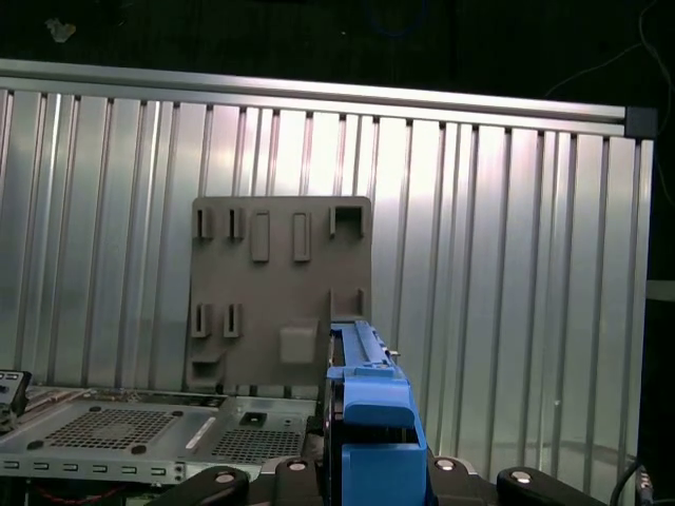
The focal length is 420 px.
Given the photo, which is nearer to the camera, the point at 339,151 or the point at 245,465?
the point at 245,465

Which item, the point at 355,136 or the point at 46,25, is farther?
the point at 46,25

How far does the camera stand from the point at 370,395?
0.110 meters

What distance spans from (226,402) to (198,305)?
11.0 centimetres

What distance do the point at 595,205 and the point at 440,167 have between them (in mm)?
191

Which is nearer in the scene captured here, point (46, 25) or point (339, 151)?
point (339, 151)

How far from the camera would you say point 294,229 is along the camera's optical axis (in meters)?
0.472

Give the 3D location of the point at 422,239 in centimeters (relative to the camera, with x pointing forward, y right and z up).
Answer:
(49.1, 9.9, 2.2)

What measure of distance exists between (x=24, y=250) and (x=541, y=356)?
0.621m

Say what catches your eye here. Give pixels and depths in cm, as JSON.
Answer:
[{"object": "grey holder plate", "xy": [280, 296], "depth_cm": 47.8}, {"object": "blue side rails", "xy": [371, 416], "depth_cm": 10.7}]

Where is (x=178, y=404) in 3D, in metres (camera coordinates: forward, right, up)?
(0.437, -0.168, -0.154)

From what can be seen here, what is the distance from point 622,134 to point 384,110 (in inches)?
11.37

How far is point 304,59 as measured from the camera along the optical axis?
1.307 meters

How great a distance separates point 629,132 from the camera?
0.494 m

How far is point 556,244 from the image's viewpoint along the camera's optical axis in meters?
0.493

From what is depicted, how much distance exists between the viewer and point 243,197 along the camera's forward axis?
482 millimetres

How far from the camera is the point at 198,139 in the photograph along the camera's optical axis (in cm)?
49.0

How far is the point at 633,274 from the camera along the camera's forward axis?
494 mm
